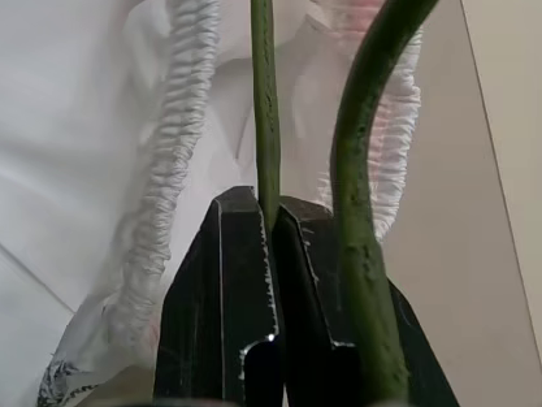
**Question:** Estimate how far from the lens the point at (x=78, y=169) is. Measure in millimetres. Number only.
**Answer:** 189

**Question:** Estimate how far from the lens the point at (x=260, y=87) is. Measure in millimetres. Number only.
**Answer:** 85

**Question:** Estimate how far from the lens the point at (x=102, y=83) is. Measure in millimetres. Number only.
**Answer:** 200

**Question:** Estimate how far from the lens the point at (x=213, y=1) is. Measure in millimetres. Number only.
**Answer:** 93

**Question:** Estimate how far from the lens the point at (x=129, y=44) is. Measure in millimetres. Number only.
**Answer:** 208

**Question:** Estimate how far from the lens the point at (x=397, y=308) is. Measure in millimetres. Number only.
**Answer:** 64

